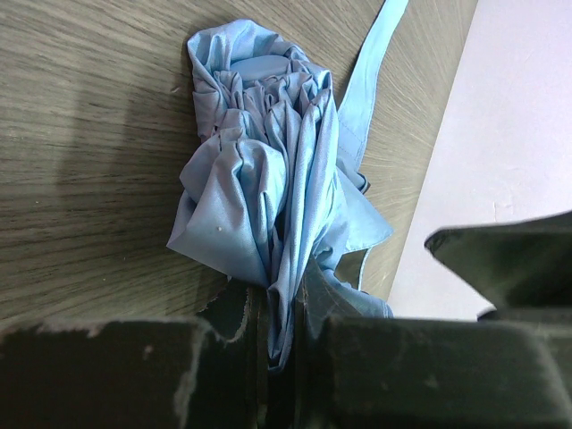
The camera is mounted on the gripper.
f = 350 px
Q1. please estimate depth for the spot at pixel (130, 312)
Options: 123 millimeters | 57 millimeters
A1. 123 millimeters

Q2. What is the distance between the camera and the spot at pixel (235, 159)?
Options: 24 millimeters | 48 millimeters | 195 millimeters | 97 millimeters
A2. 97 millimeters

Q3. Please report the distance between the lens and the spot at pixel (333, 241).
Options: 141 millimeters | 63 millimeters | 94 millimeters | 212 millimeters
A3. 141 millimeters

